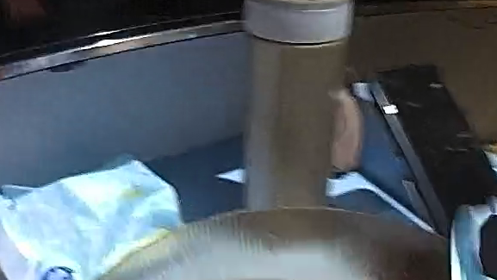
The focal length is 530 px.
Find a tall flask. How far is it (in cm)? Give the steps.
Pixel: (296, 102)
Edges: (250, 92), (341, 92)
Size in the image = 341 - 250 = 91 px
Real size ≈ 6.3 cm
Depth = focal length * real size / size in the image = 530 * 6.3 / 91 = 36.7 cm
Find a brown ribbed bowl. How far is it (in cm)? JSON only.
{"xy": [154, 274], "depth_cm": 30.4}
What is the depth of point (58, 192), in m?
0.335
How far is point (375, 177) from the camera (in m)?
0.509
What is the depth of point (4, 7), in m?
0.263
